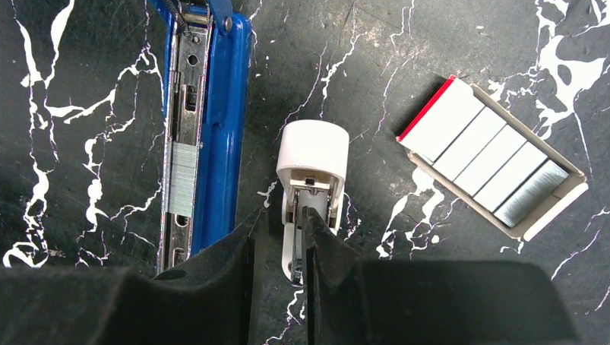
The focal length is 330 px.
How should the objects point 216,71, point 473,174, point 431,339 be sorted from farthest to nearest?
1. point 473,174
2. point 216,71
3. point 431,339

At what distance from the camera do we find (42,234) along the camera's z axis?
0.199 m

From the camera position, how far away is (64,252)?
0.660ft

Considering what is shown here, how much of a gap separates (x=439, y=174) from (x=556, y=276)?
0.291ft

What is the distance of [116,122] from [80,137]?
0.025 metres

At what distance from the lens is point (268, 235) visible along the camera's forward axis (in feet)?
0.601

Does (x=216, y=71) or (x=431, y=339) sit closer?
(x=431, y=339)

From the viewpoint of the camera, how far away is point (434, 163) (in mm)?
156

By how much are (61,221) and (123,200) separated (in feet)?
0.150

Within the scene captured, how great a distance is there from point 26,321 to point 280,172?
0.079 meters

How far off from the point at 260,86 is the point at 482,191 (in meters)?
0.118

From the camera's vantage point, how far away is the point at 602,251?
16.8 centimetres

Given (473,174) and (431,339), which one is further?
(473,174)

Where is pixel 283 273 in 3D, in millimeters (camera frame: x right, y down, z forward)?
(-12, 58, 190)

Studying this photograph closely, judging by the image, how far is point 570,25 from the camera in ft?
0.459

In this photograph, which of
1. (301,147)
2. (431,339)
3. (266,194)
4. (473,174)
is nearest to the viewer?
(431,339)

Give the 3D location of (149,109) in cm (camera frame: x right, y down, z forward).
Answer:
(-8.0, -3.2, 16.9)

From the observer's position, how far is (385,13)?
0.476 ft

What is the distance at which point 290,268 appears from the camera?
0.579 feet

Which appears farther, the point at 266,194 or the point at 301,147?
the point at 266,194

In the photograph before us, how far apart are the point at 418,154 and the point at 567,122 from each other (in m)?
0.069

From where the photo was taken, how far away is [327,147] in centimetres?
10.0

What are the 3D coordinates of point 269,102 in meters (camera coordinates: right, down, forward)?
(-0.018, -0.034, 0.162)
